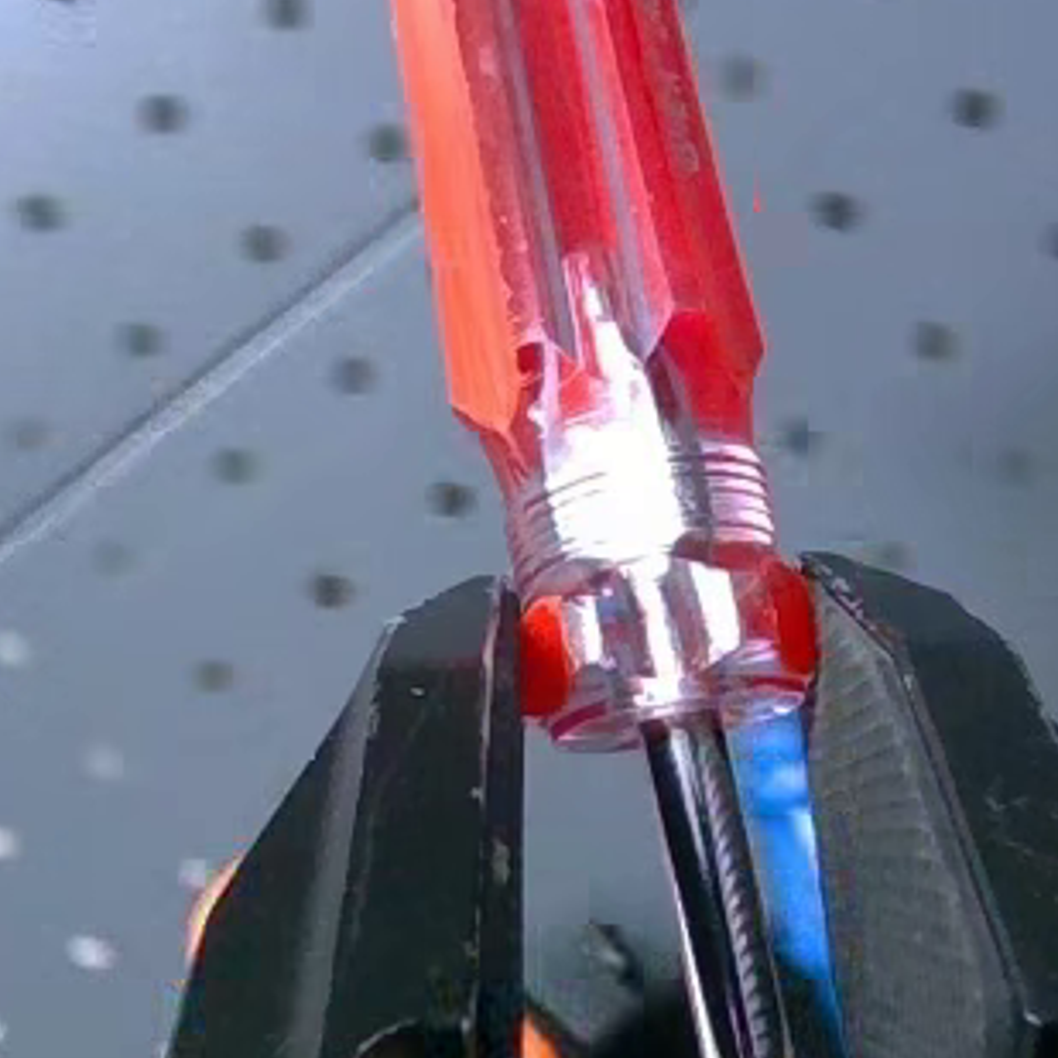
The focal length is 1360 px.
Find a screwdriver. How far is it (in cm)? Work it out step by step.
Pixel: (590, 282)
Edge pixels: (509, 543), (766, 483)
Size in the image = sqrt((766 - 509)^2 + (543 - 483)^2) = 264 px
Real size: about 2.0 cm
Distance = focal length * real size / size in the image = 1360 * 2.0 / 264 = 10.3 cm
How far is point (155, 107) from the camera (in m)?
0.23
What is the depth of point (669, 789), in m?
0.10
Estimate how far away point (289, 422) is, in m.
0.24
